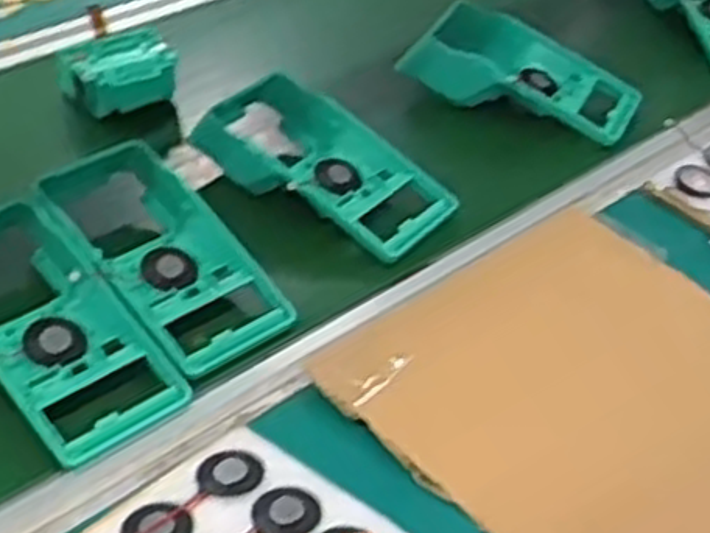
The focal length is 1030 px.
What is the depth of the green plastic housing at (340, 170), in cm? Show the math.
Opposite edges: (215, 104), (441, 224)
Actual size ≈ 18.1 cm
Apparent size = √((441 - 215)² + (224 - 104)²) = 256 px
Distance = focal length · actual size / apparent size = 1030 · 18.1 / 256 = 72.8 cm
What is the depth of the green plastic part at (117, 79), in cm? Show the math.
Opposite edges: (60, 90), (178, 56)
Actual size ≈ 9.3 cm
Apparent size = √((178 - 60)² + (90 - 56)²) = 123 px
Distance = focal length · actual size / apparent size = 1030 · 9.3 / 123 = 77.9 cm
